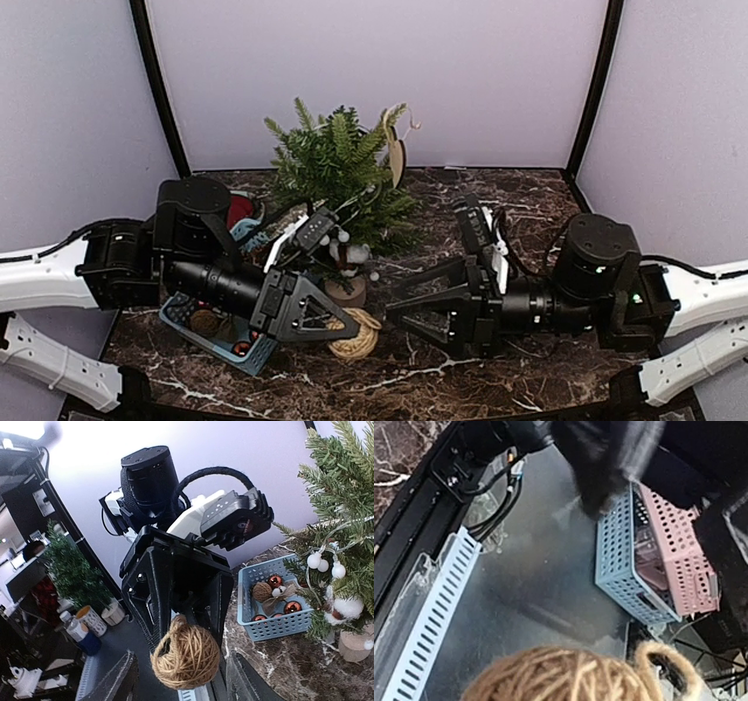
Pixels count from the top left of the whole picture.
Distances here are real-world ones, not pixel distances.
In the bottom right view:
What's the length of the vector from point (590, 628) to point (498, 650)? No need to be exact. 22 cm
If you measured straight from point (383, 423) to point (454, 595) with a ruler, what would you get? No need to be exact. 22 cm
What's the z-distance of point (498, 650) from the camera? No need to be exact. 49 cm
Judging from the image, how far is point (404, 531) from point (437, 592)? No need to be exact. 7 cm
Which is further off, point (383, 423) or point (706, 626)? point (706, 626)
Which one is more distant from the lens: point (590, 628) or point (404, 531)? point (590, 628)
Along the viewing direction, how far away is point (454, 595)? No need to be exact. 46 cm
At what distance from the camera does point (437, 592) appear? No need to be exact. 44 cm
